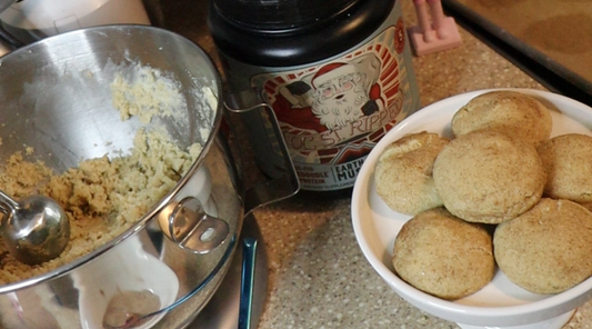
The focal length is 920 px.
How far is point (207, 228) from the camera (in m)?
0.581
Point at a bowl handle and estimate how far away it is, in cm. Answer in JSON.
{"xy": [274, 152], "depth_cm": 70.3}
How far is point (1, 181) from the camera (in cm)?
73.8
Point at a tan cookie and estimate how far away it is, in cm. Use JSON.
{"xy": [489, 177], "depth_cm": 55.2}
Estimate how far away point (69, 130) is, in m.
0.767
